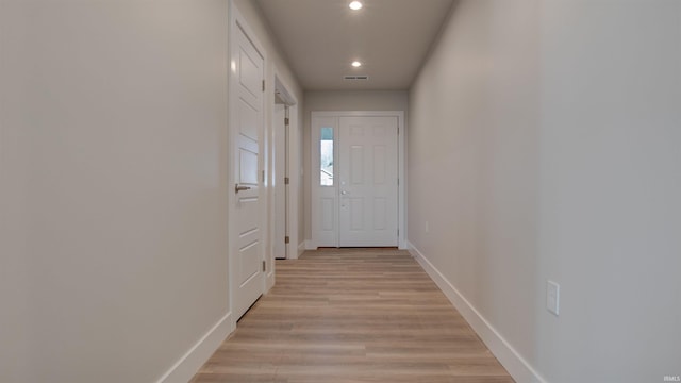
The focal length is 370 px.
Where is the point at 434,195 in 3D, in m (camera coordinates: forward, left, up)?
(3.74, -0.95, -0.04)

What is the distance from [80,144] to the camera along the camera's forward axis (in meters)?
1.07

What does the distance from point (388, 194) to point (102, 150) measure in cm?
481

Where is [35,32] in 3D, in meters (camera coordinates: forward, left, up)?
(0.93, 0.76, 0.40)

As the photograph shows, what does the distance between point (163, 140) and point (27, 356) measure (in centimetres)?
87

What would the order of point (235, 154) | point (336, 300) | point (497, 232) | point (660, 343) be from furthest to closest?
1. point (336, 300)
2. point (235, 154)
3. point (497, 232)
4. point (660, 343)

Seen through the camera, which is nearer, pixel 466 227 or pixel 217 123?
pixel 217 123

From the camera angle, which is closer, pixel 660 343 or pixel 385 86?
pixel 660 343

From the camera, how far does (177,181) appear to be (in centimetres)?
164

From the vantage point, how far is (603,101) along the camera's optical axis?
1.15 m

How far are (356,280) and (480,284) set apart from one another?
5.33 feet

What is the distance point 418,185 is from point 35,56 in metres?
4.19

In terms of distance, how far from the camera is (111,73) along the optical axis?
47.0 inches

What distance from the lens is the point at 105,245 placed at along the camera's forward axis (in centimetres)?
117

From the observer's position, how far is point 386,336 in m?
2.29

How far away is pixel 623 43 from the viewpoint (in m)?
1.07

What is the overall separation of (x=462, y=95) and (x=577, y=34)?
4.76 ft

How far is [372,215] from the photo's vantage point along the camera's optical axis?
5750mm

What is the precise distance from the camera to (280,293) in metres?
3.27

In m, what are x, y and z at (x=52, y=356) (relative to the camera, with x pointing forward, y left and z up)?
(0.98, 0.77, -0.44)

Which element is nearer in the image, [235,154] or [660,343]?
[660,343]

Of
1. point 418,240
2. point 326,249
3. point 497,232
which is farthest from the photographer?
point 326,249

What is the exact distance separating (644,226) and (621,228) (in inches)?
3.0
